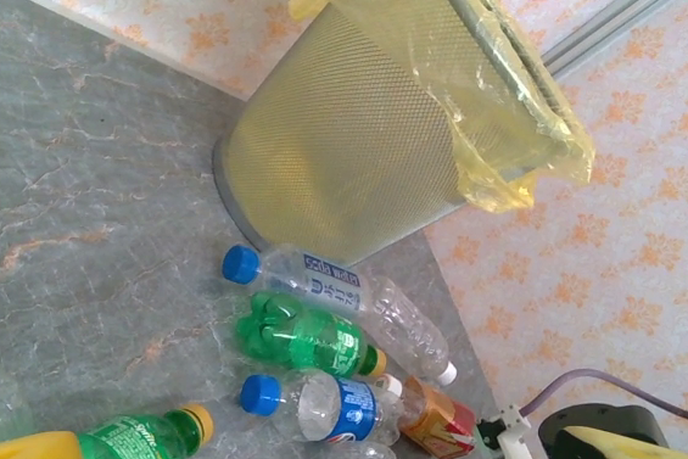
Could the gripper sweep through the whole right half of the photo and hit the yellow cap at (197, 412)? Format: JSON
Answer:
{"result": "no"}
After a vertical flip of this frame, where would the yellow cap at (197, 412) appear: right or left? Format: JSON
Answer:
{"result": "left"}
